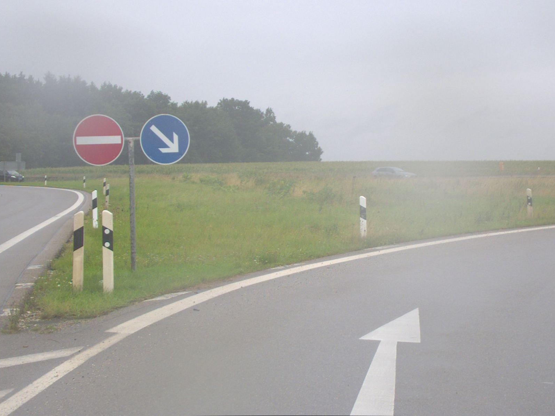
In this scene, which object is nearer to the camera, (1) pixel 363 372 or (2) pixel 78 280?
(1) pixel 363 372

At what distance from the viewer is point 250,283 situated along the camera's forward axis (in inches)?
640

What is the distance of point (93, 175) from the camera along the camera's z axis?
17619mm

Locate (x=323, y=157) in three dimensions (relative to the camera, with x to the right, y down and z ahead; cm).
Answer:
(68, -75, 1754)

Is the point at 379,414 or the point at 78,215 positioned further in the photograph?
the point at 78,215

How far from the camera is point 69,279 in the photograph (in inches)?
673

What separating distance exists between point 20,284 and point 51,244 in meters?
0.72

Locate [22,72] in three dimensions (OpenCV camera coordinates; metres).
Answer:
(-3.67, -1.94, 17.13)

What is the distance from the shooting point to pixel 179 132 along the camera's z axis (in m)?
17.7

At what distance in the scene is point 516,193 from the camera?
149 ft

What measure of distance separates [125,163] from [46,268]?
6.22 feet

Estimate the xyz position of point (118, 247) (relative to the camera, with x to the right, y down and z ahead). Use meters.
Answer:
(-1.95, 0.48, 14.61)

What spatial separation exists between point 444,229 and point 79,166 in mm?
12786

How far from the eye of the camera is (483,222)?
31.1 meters

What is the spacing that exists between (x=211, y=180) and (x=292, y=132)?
1378mm

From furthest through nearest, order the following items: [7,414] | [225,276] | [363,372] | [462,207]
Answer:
1. [462,207]
2. [225,276]
3. [363,372]
4. [7,414]

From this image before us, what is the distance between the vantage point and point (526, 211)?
1443 inches

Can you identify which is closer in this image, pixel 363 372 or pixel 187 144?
pixel 363 372

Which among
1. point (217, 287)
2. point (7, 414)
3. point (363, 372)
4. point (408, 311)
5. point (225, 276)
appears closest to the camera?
point (7, 414)

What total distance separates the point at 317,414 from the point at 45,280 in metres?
10.1

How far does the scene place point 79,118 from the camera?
1731 centimetres

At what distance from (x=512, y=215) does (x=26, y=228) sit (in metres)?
21.1

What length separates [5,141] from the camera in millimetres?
17124
